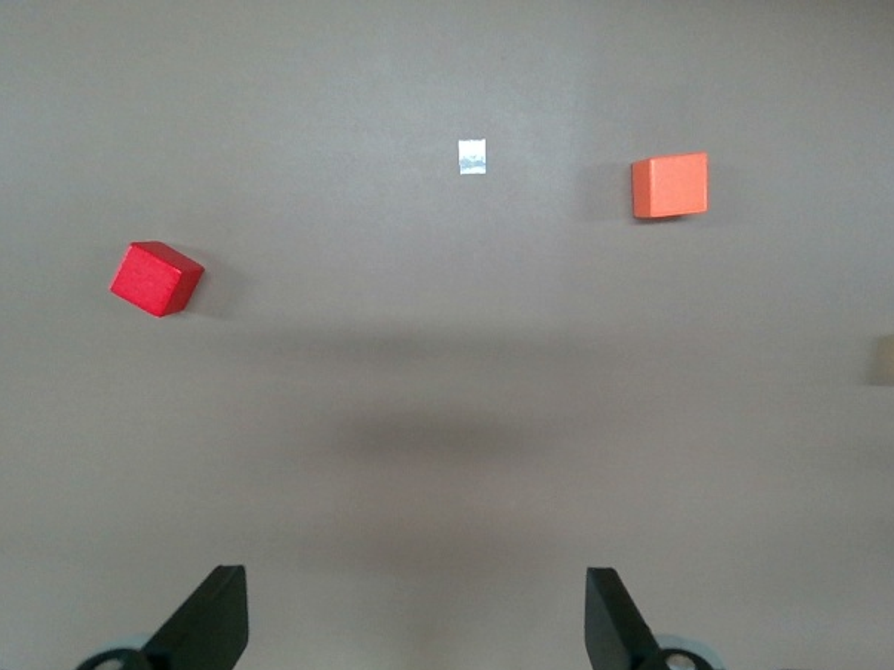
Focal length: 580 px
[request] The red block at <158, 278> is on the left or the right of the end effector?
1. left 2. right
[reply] 1
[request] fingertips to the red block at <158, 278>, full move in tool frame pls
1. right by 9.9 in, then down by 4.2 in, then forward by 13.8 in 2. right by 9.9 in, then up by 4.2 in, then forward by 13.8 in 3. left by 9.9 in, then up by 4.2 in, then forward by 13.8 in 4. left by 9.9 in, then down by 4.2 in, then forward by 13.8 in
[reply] 3
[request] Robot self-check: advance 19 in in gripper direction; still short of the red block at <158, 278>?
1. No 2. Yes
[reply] 1
